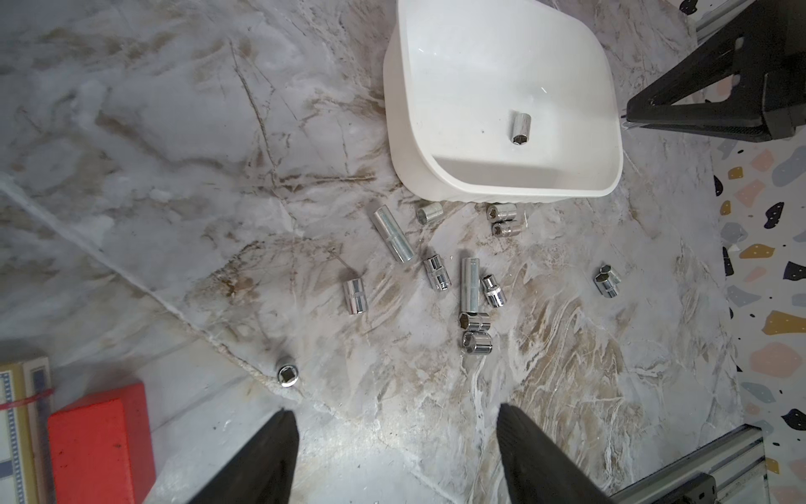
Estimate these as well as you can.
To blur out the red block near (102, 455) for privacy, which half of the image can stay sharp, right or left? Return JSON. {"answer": "right"}
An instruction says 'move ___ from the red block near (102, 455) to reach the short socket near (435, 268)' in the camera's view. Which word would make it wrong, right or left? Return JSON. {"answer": "left"}
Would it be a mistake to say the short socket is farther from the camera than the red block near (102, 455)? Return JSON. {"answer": "no"}
